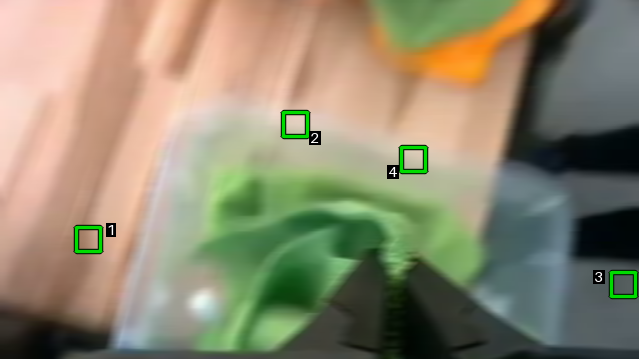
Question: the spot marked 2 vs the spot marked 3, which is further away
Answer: the spot marked 3

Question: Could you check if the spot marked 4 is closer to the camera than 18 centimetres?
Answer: no

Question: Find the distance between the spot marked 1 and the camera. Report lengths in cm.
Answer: 35.9 centimetres

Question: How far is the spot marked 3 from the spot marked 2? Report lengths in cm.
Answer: 140.6 centimetres

